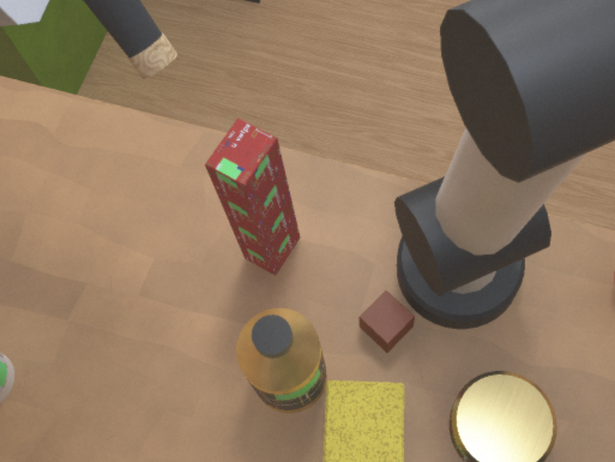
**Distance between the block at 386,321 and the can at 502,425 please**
Straight line: 12.8 centimetres.

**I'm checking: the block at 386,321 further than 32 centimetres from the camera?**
Yes.

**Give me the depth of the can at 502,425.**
Around 68.0 centimetres.

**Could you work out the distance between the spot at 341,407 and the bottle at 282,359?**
My estimate is 9.6 centimetres.

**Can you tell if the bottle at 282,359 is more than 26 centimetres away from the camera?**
Yes.

